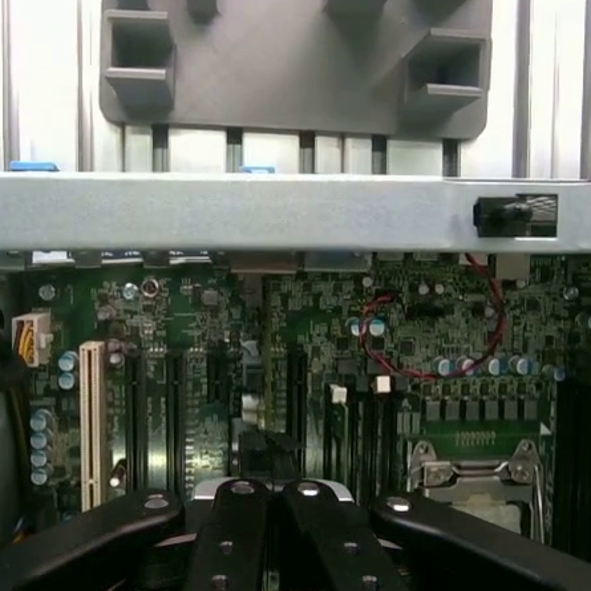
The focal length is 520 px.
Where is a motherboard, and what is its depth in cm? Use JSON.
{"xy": [385, 371], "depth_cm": 26.8}
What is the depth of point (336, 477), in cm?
26.9
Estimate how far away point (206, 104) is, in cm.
27.7
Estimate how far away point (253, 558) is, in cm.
8.1
